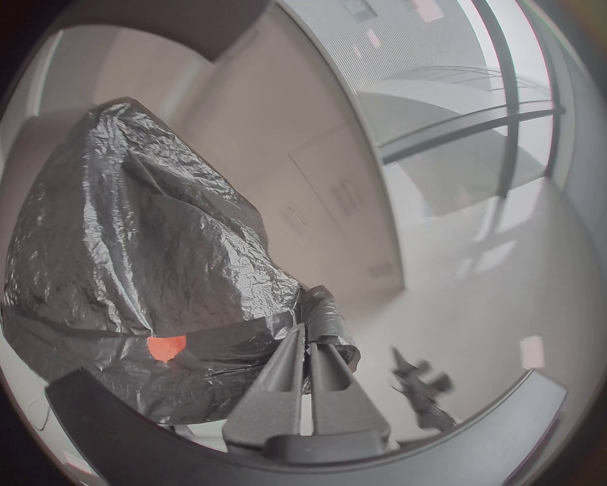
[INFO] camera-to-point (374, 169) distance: 46 cm
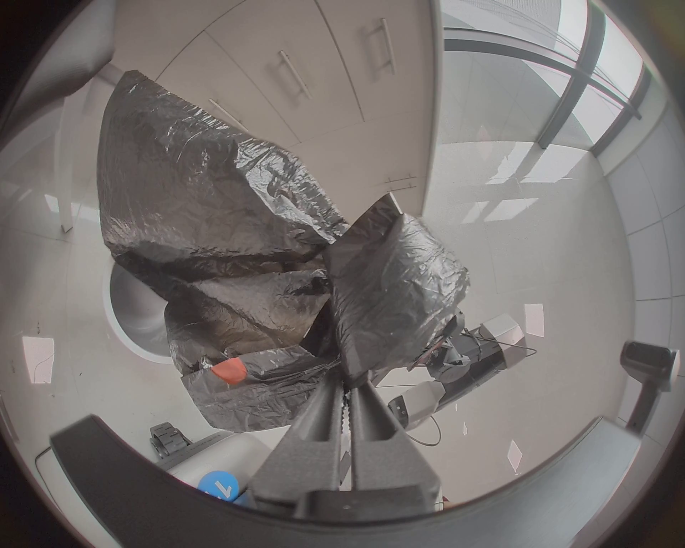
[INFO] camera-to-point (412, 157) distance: 63 cm
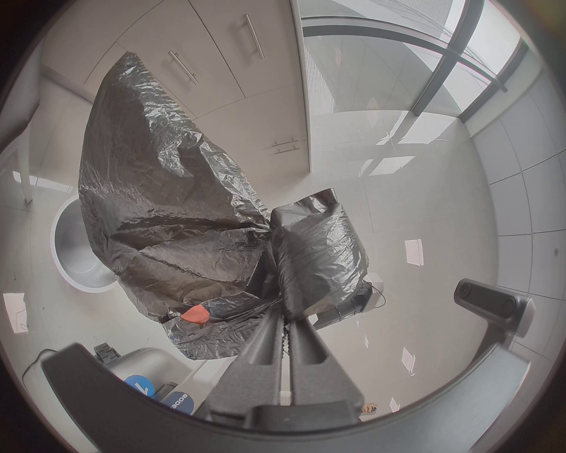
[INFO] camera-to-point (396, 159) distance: 104 cm
